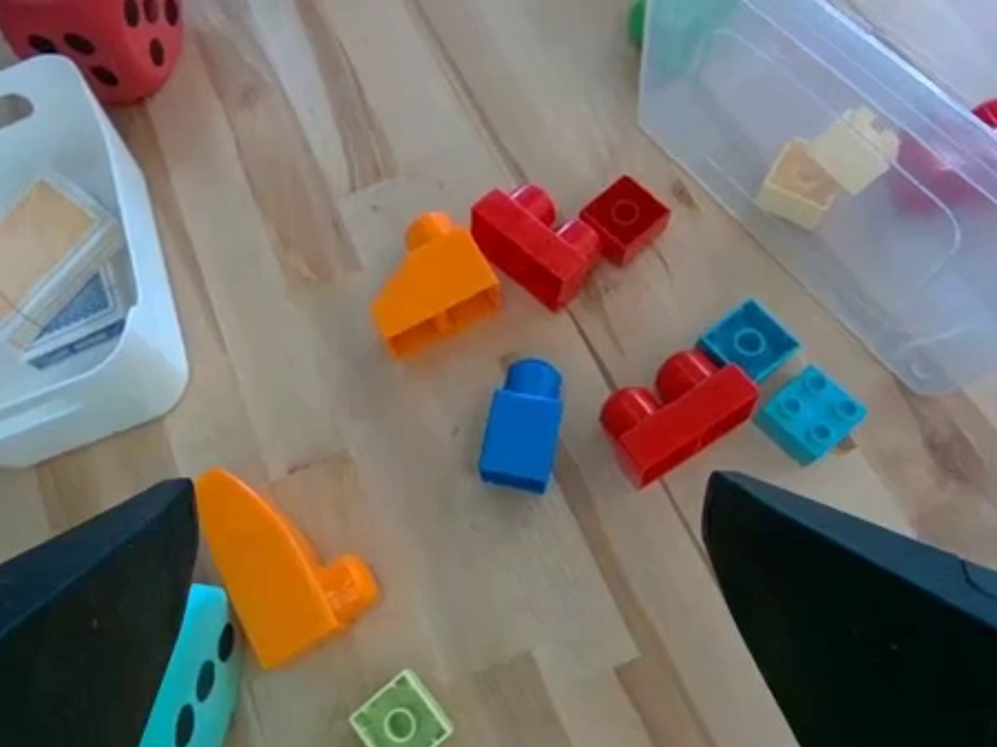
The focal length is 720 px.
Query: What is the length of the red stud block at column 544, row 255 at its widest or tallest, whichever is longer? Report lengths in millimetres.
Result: 66 mm.
